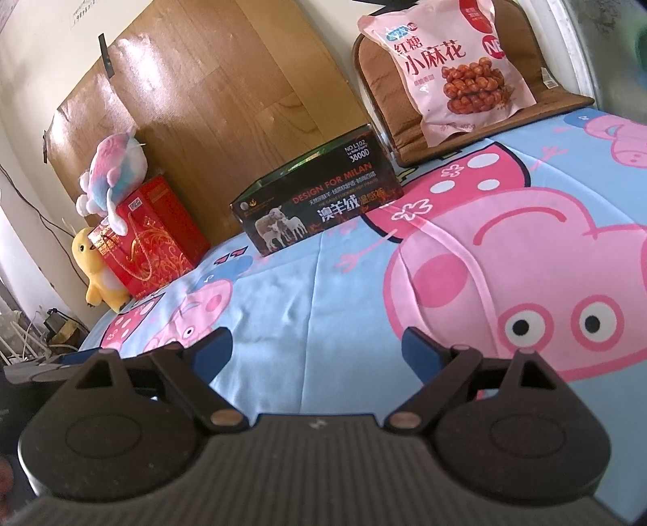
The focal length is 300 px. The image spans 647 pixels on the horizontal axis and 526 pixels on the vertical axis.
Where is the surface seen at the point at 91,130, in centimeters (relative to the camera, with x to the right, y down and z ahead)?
(-54.4, -31.7, 53.7)

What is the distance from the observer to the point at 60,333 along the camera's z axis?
630mm

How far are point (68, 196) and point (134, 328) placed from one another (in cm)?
53.2

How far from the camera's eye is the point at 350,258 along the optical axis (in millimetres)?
284

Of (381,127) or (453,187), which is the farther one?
(381,127)

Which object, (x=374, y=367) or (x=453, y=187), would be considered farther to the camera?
(x=453, y=187)

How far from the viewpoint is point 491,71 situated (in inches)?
12.92

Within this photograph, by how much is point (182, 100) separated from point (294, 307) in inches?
19.40

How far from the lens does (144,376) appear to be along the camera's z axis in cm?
7.2

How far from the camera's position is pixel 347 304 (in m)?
0.233

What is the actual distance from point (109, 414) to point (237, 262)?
0.414 m

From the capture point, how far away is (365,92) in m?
0.477

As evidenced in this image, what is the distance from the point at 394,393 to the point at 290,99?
1.649ft

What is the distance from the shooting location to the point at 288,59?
44.2 centimetres

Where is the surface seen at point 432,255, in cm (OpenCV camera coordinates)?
(9.1, -0.4, 22.1)

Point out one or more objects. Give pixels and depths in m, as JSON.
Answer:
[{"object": "chair", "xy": [380, 101], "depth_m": 0.476}, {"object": "snack bag", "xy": [445, 69], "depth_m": 0.347}]

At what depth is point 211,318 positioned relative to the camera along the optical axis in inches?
13.24

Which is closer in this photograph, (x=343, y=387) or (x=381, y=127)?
(x=343, y=387)
